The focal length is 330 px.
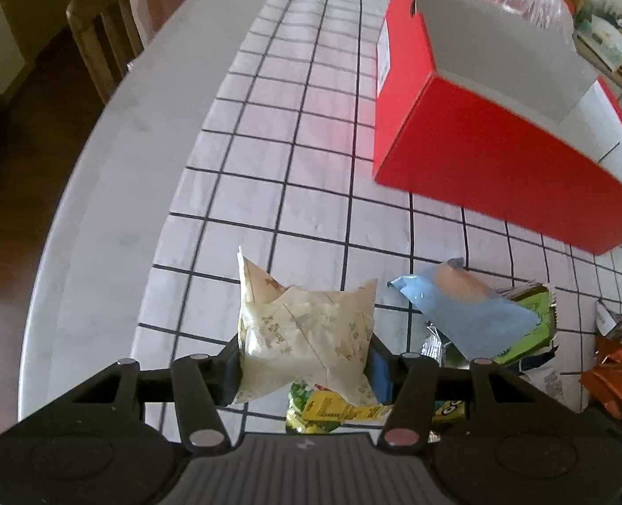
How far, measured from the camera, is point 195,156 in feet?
0.73

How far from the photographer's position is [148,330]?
174mm

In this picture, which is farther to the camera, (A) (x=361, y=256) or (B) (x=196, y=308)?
(A) (x=361, y=256)

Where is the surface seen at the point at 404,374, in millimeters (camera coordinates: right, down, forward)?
(30, 38, 97)

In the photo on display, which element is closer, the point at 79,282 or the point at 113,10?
the point at 79,282

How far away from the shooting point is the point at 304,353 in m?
0.12

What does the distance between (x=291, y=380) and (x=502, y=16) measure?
0.38 metres

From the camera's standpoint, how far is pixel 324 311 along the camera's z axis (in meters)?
0.12

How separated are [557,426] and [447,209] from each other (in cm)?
20.7

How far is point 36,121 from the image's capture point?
1.12m

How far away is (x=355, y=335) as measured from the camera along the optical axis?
123mm

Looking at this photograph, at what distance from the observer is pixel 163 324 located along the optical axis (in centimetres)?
17.7

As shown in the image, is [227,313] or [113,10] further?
[113,10]

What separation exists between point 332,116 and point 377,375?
0.21m

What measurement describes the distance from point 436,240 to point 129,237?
0.689 ft

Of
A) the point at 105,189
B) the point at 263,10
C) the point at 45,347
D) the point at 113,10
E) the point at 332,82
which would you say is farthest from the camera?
the point at 113,10

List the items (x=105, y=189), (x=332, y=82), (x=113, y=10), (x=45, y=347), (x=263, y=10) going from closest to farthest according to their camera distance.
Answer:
(x=45, y=347) → (x=105, y=189) → (x=332, y=82) → (x=263, y=10) → (x=113, y=10)

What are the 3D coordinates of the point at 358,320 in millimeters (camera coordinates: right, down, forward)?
(18, 26, 126)

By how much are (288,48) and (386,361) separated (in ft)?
1.01

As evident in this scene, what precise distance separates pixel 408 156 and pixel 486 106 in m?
0.06

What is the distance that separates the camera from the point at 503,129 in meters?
0.15

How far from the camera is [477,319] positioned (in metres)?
0.17

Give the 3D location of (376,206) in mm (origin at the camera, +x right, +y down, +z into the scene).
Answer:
(46, -33, 229)
